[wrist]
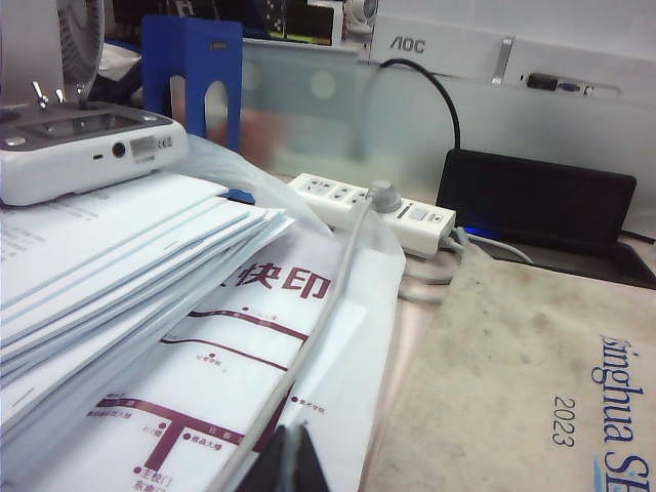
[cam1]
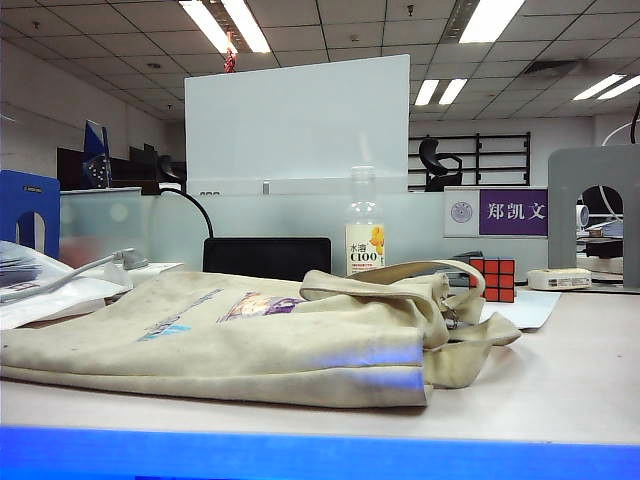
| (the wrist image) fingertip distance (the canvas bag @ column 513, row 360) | 0.287 m |
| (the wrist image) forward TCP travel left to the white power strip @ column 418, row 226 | 0.364 m |
